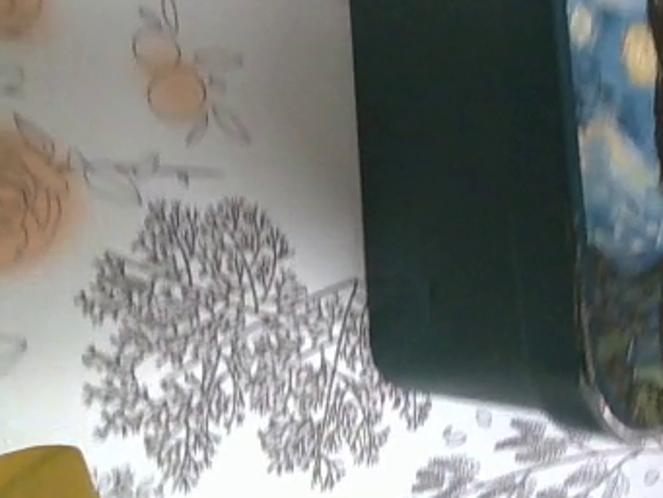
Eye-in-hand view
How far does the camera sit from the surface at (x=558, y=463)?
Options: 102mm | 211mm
211mm
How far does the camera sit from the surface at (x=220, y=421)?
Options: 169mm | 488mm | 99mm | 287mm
169mm
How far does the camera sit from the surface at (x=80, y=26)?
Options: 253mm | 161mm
161mm
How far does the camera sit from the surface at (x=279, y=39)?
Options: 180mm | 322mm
180mm
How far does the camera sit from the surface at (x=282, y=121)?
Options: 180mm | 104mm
180mm
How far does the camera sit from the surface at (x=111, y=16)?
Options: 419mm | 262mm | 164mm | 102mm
164mm
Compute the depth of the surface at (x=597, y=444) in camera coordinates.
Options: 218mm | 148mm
218mm
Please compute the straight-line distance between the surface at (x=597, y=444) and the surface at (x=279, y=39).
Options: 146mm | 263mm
146mm
